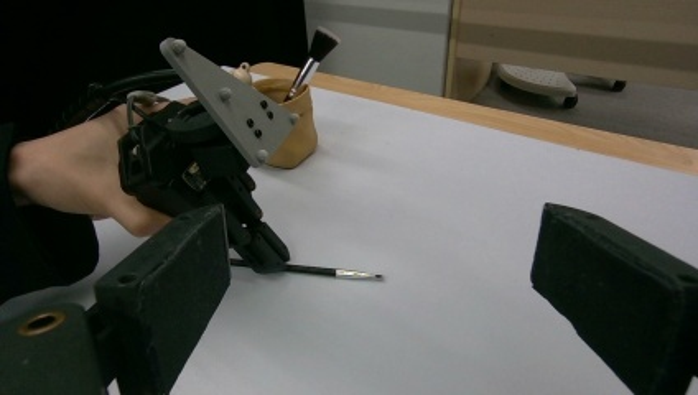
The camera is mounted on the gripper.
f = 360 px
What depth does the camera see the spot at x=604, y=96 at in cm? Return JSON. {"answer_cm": 177}
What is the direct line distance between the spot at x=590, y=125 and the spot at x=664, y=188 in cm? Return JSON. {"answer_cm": 150}
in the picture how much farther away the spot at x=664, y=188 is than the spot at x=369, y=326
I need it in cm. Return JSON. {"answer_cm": 9}
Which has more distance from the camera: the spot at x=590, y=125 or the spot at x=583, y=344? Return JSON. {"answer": "spot at x=590, y=125"}
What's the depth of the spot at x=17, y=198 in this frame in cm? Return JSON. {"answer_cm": 23}
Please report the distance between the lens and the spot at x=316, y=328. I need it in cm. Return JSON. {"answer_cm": 24}
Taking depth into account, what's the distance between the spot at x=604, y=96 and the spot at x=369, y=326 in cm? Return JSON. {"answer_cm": 207}
